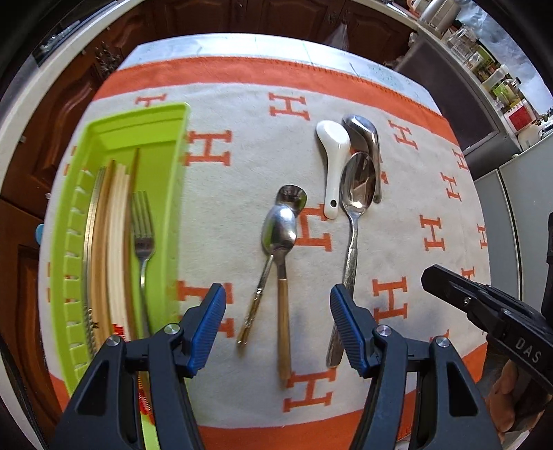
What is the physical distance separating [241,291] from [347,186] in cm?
13.3

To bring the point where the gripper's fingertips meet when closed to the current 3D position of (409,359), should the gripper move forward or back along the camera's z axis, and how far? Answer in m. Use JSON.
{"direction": "back", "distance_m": 0.070}

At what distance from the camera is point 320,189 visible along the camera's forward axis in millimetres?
197

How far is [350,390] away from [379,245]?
0.493 ft

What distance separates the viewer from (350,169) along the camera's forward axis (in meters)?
0.186

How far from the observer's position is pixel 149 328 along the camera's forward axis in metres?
0.140

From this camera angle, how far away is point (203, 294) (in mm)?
159

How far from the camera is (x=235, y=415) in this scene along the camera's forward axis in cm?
13.7

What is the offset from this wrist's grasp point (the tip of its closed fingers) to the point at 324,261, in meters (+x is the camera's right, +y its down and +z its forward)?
(0.043, -0.011, 0.051)

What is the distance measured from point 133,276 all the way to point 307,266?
0.492 feet

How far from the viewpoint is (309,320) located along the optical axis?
0.552 feet

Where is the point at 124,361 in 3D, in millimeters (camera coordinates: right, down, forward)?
(-58, 49, 55)

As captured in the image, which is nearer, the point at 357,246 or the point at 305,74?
the point at 357,246

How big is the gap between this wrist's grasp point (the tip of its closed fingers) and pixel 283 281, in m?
0.039

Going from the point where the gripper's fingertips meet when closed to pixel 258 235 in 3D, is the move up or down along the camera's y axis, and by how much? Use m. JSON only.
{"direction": "up", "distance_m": 0.034}

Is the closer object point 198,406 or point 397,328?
point 198,406

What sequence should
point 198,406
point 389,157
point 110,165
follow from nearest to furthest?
point 198,406
point 110,165
point 389,157

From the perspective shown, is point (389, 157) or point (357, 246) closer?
point (357, 246)

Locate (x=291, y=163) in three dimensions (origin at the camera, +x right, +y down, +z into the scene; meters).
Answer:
(0.016, -0.070, 0.199)

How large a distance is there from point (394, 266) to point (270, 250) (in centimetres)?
13.0

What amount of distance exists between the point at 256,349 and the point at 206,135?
20.6cm

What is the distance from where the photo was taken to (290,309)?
0.551 ft

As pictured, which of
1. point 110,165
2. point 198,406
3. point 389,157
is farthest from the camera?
point 389,157

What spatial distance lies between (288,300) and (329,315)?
4.1cm

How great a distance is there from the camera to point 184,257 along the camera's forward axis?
0.164 m

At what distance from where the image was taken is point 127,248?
0.149 meters

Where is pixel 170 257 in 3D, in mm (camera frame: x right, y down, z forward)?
(-72, 16, 134)
